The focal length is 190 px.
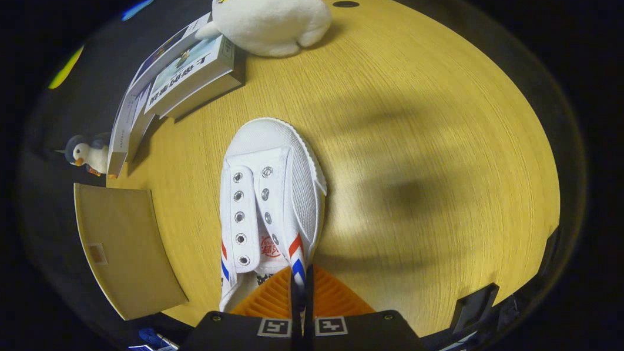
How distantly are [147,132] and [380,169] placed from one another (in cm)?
51.4

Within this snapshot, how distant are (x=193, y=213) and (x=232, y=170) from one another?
156 millimetres

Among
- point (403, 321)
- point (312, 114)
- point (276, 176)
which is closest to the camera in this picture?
point (403, 321)

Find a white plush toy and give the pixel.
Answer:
[268, 14]

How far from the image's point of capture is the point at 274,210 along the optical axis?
13.1 centimetres

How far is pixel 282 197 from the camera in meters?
0.132

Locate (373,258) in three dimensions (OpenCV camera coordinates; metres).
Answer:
(0.058, 0.087, 0.158)

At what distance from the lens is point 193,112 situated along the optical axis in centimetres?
27.8

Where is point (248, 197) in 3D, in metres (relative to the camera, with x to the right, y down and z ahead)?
(-0.048, 0.019, 0.140)

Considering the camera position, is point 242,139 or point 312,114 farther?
point 312,114

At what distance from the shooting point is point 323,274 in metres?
0.117

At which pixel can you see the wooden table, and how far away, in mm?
(439, 149), 155 mm

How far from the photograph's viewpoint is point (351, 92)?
0.195 meters

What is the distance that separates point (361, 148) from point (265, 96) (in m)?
0.149

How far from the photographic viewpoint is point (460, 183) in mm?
143

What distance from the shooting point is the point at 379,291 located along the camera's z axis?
148 millimetres

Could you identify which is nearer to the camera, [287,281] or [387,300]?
[287,281]

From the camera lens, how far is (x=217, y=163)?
0.784 ft

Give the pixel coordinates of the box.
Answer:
[120, 248]

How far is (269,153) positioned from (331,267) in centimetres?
13.5
